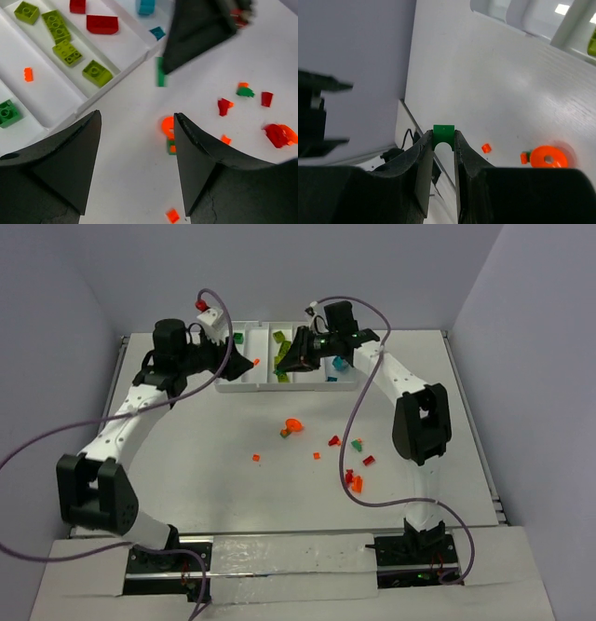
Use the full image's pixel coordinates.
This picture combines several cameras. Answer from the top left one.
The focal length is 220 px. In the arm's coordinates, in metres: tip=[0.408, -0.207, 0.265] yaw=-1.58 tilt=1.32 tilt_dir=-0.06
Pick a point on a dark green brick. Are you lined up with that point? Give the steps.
Dark green brick: at (5, 113)
Where the gripper would land if it went straight down: (111, 161)
Gap right in the picture: about -0.176 m
Gap up in the picture: about 0.062 m
Picture right, in the arm's axes = (cos(yaw), sin(yaw)) = (cos(-1.58), sin(-1.58)) = (-0.009, -1.000)
Picture up, in the arm's axes = (-sin(yaw), cos(yaw)) = (1.000, -0.009)
Move = gap right * picture right + gap up * picture up = -0.176 * (-0.009, -1.000) + 0.062 * (1.000, -0.009) = (0.064, 0.175) m
New position = tip + move = (0.408, -0.207) + (0.064, 0.175) = (0.472, -0.032) m
Distance to move = sqrt(0.064^2 + 0.175^2) = 0.186 m
Lined up (within 0.02 m)? 0.186 >= 0.02, so no
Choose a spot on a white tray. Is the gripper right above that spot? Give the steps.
White tray: at (118, 79)
Where the gripper would land if it went straight down: (111, 161)
Gap right in the picture: about 0.001 m
Gap up in the picture: about 0.144 m
Picture right, in the arm's axes = (cos(yaw), sin(yaw)) = (cos(-1.58), sin(-1.58)) = (-0.009, -1.000)
Picture up, in the arm's axes = (-sin(yaw), cos(yaw)) = (1.000, -0.009)
Move = gap right * picture right + gap up * picture up = 0.001 * (-0.009, -1.000) + 0.144 * (1.000, -0.009) = (0.144, -0.002) m
New position = tip + move = (0.408, -0.207) + (0.144, -0.002) = (0.552, -0.209) m
Distance to move = sqrt(0.144^2 + (-0.002)^2) = 0.144 m
Lined up (within 0.02 m)? 0.144 >= 0.02, so no
